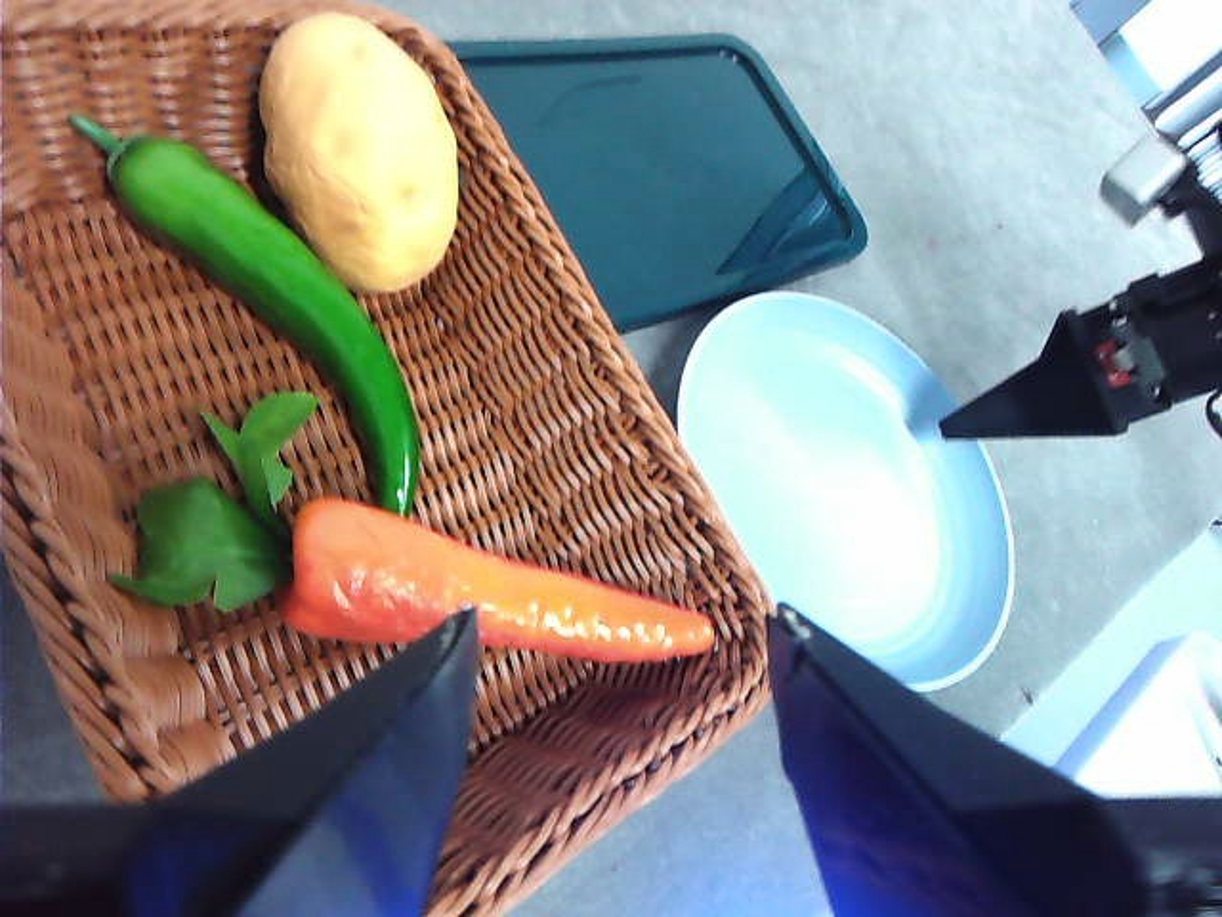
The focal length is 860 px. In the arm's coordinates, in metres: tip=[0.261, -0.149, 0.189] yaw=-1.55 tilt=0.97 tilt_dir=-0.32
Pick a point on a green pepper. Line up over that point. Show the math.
Green pepper: pixel (167, 182)
Where the gripper would land: (375, 806)
Gap right in the picture: about -0.101 m
Gap up in the picture: about 0.176 m
Picture right, in the arm's axes = (cos(yaw), sin(yaw)) = (cos(-1.55), sin(-1.55)) = (0.021, -1.000)
Picture up, in the arm's axes = (-sin(yaw), cos(yaw)) = (1.000, 0.021)
Move = gap right * picture right + gap up * picture up = -0.101 * (0.021, -1.000) + 0.176 * (1.000, 0.021) = (0.174, 0.105) m
Target = tip + move = (0.261, -0.149) + (0.174, 0.105) = (0.435, -0.044) m
Distance to move = sqrt(0.174^2 + 0.105^2) = 0.203 m
Lined up before the move (within 0.02 m)? 0.203 >= 0.02, so no
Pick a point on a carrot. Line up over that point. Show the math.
Carrot: pixel (379, 577)
Where the gripper would land: (375, 806)
Gap right in the picture: about -0.017 m
Gap up in the picture: about 0.055 m
Picture right, in the arm's axes = (cos(yaw), sin(yaw)) = (cos(-1.55), sin(-1.55)) = (0.021, -1.000)
Picture up, in the arm's axes = (-sin(yaw), cos(yaw)) = (1.000, 0.021)
Move = gap right * picture right + gap up * picture up = -0.017 * (0.021, -1.000) + 0.055 * (1.000, 0.021) = (0.055, 0.018) m
Target = tip + move = (0.261, -0.149) + (0.055, 0.018) = (0.316, -0.131) m
Distance to move = sqrt(0.055^2 + 0.018^2) = 0.058 m
Lined up before the move (within 0.02 m)? 0.058 >= 0.02, so no
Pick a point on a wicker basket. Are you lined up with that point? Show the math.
Wicker basket: pixel (558, 467)
Where the gripper would land: (375, 806)
Gap right in the picture: about 0.045 m
Gap up in the picture: about 0.119 m
Picture right, in the arm's axes = (cos(yaw), sin(yaw)) = (cos(-1.55), sin(-1.55)) = (0.021, -1.000)
Picture up, in the arm's axes = (-sin(yaw), cos(yaw)) = (1.000, 0.021)
Move = gap right * picture right + gap up * picture up = 0.045 * (0.021, -1.000) + 0.119 * (1.000, 0.021) = (0.120, -0.043) m
Target = tip + move = (0.261, -0.149) + (0.120, -0.043) = (0.381, -0.192) m
Distance to move = sqrt(0.120^2 + (-0.043)^2) = 0.127 m
Lined up (within 0.02 m)? 0.127 >= 0.02, so no
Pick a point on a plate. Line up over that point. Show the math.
Plate: pixel (871, 520)
Where the gripper would land: (375, 806)
Gap right in the picture: about 0.225 m
Gap up in the picture: about 0.148 m
Picture right, in the arm's axes = (cos(yaw), sin(yaw)) = (cos(-1.55), sin(-1.55)) = (0.021, -1.000)
Picture up, in the arm's axes = (-sin(yaw), cos(yaw)) = (1.000, 0.021)
Move = gap right * picture right + gap up * picture up = 0.225 * (0.021, -1.000) + 0.148 * (1.000, 0.021) = (0.153, -0.222) m
Target = tip + move = (0.261, -0.149) + (0.153, -0.222) = (0.414, -0.371) m
Distance to move = sqrt(0.153^2 + (-0.222)^2) = 0.270 m
Lined up before the move (within 0.02 m)? 0.270 >= 0.02, so no
